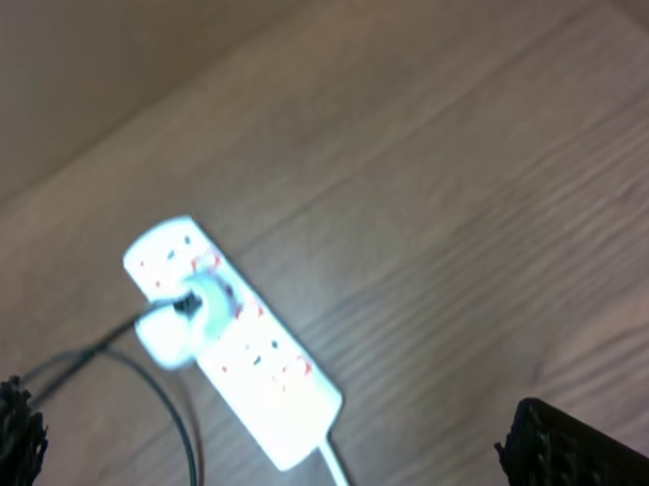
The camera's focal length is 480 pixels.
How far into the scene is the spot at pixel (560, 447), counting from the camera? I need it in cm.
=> About 8.2 cm.
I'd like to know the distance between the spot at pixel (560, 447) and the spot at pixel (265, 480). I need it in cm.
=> About 31.0 cm.
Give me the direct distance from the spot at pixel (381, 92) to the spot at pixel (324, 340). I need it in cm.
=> About 22.0 cm.
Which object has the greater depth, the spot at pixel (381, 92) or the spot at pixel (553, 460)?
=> The spot at pixel (381, 92).
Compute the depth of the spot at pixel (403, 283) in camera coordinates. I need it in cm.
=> About 37.8 cm.
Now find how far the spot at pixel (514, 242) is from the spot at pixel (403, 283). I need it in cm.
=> About 9.0 cm.
